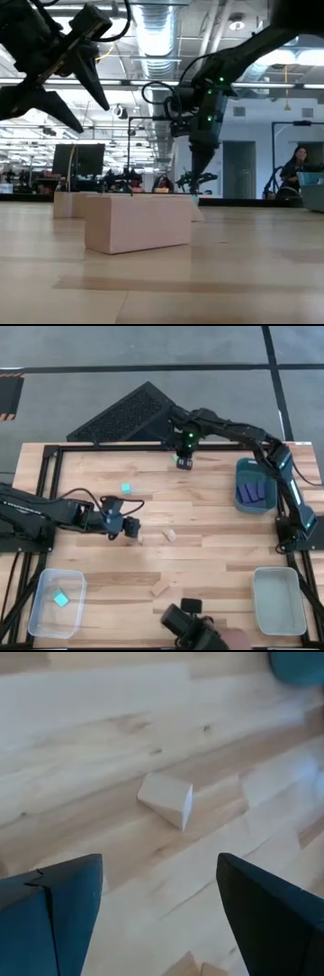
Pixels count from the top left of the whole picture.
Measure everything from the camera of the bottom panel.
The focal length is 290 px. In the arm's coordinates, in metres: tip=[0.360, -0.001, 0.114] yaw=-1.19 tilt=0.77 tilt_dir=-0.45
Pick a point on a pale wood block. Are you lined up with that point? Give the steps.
Pale wood block: pixel (167, 799)
Going straight down, the gripper lands at: (51, 863)
Error right in the image ≈ 0.090 m
Error up in the image ≈ 0.052 m
Image right, in the arm's axes = (cos(yaw), sin(yaw)) = (cos(-1.19), sin(-1.19)) = (0.372, -0.928)
Image up, in the arm's axes = (-sin(yaw), cos(yaw)) = (0.928, 0.372)
Move = error right × image right + error up × image up = 0.090 × (0.372, -0.928) + 0.052 × (0.928, 0.372) = (0.082, -0.064) m
Goal = tip + move = (0.360, -0.001) + (0.082, -0.064) = (0.442, -0.065) m
Length of the move = √(0.082² + (-0.064)²) = 0.104 m
Lined up (within 0.02 m)? 0.104 ≥ 0.02, so no
